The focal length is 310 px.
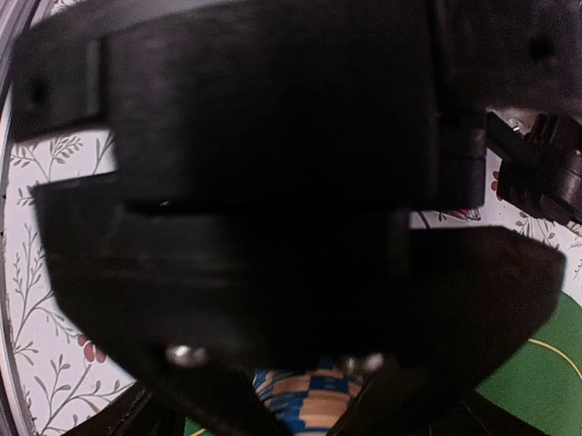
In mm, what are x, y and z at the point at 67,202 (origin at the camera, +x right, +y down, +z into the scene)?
(-25, -2, 28)

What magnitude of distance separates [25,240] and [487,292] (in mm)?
180

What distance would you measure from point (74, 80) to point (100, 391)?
0.493ft

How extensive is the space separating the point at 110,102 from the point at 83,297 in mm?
23

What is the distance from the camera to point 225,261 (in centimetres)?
2.8

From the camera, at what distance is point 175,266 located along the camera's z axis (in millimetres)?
28

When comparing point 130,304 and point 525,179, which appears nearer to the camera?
point 130,304

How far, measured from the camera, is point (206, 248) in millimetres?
28

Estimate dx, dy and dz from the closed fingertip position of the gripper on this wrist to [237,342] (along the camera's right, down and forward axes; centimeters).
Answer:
(-0.7, -3.9, -6.3)

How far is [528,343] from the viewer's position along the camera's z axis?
0.14 m

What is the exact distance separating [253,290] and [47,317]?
0.15 meters

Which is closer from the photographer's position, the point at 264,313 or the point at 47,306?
the point at 264,313

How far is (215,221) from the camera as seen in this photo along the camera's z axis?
27 mm

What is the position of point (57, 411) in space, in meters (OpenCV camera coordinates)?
(-0.123, 0.102, 0.107)

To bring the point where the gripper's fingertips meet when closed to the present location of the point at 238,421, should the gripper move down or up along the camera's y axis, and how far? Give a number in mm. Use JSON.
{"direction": "up", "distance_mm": 17}

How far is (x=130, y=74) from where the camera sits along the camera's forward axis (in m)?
0.02

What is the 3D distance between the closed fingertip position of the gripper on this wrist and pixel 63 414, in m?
0.13

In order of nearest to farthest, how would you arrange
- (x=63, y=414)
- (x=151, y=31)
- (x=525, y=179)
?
(x=151, y=31) < (x=525, y=179) < (x=63, y=414)

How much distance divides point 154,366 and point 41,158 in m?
0.15

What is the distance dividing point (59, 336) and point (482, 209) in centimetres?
22.7

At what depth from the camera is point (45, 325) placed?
113 mm

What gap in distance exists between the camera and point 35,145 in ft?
0.41

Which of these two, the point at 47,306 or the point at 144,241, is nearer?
the point at 144,241

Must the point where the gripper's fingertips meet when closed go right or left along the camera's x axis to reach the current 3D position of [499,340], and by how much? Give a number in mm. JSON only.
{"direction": "right", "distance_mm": 22}

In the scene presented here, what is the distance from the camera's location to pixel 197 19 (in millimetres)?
21

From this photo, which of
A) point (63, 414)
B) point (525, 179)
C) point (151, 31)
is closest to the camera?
point (151, 31)

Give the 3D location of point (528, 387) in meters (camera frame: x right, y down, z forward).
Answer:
(0.148, 0.108, 0.134)
